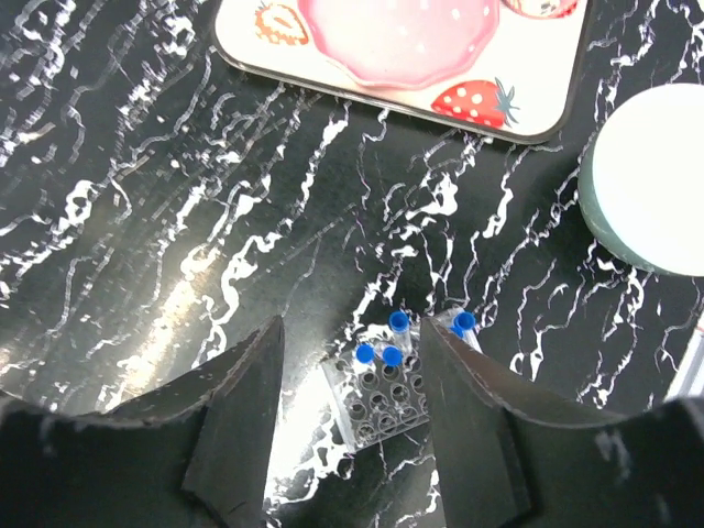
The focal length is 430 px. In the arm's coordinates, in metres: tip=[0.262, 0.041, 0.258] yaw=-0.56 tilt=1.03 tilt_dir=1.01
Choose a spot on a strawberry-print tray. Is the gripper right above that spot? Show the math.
Strawberry-print tray: at (487, 66)
Where the gripper would land: (355, 333)
Offset right in the image: about 0.129 m
Offset up in the image: about 0.255 m
Image right, in the arm's axes = (cos(yaw), sin(yaw)) = (cos(-0.56), sin(-0.56)) = (0.847, -0.531)
Image up, in the arm's axes = (-sin(yaw), cos(yaw)) = (0.531, 0.847)
Move = offset right * image right + offset up * image up = 0.129 * (0.847, -0.531) + 0.255 * (0.531, 0.847) = (0.245, 0.147) m
Goal = tip + move = (0.262, 0.041) + (0.245, 0.147) = (0.507, 0.188) m
Distance to move = sqrt(0.245^2 + 0.147^2) = 0.286 m
Lined up (within 0.02 m)? 0.286 >= 0.02, so no
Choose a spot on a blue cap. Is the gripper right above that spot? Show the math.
Blue cap: at (392, 356)
Where the gripper would land: (355, 333)
Offset right in the image: about 0.026 m
Offset up in the image: about -0.018 m
Image right, in the arm's axes = (cos(yaw), sin(yaw)) = (cos(-0.56), sin(-0.56)) = (0.847, -0.531)
Image up, in the arm's axes = (-sin(yaw), cos(yaw)) = (0.531, 0.847)
Move = offset right * image right + offset up * image up = 0.026 * (0.847, -0.531) + (-0.018) * (0.531, 0.847) = (0.012, -0.029) m
Goal = tip + move = (0.262, 0.041) + (0.012, -0.029) = (0.274, 0.012) m
Distance to move = sqrt(0.012^2 + (-0.029)^2) = 0.031 m
Lined up (within 0.02 m)? 0.031 >= 0.02, so no
